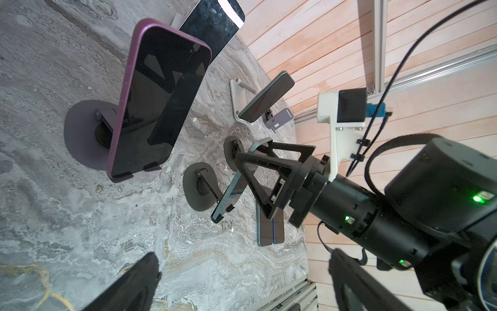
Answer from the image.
Assuming grippers parked at each side edge of the image and the closer one picks things up, will the left gripper pick up the purple phone at (168, 63)?
yes
After a quarter turn to the left, which edge would the purple-cased phone at (145, 24) be closer to, the top or bottom?
bottom
Which side of the image, left or right, is nearer to the purple phone at (168, 63)?
left
